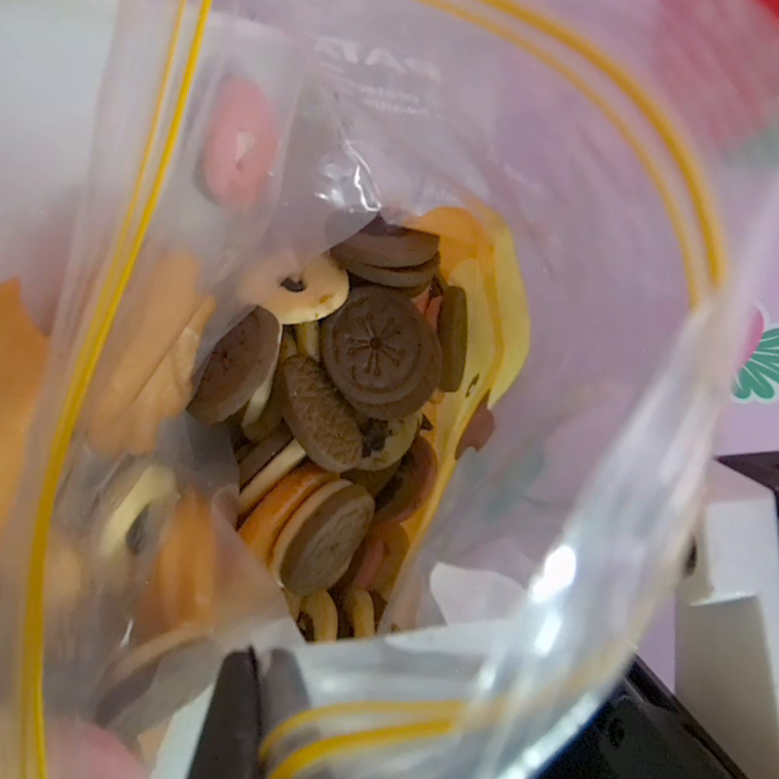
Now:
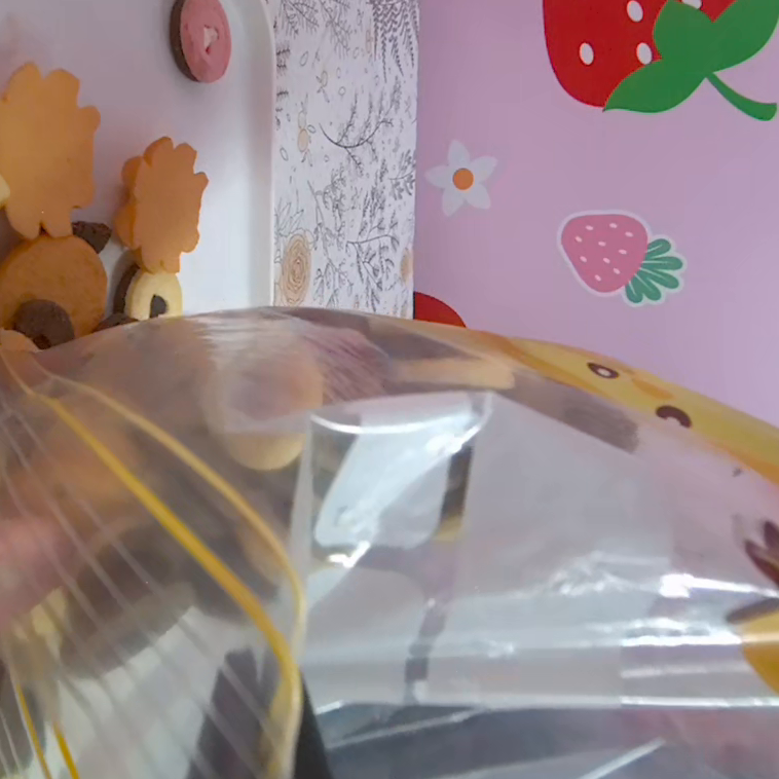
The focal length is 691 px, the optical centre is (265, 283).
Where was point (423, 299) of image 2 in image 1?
hidden
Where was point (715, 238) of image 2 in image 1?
out of view
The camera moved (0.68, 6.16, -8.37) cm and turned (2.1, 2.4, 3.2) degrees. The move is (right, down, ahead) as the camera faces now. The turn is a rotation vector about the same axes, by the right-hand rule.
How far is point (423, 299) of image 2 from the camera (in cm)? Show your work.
Match in image 1: hidden, so can't triangulate
Depth ≈ 67.9 cm
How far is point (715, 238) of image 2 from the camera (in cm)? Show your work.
Match in image 1: out of view, so can't triangulate
Depth ≈ 54.9 cm
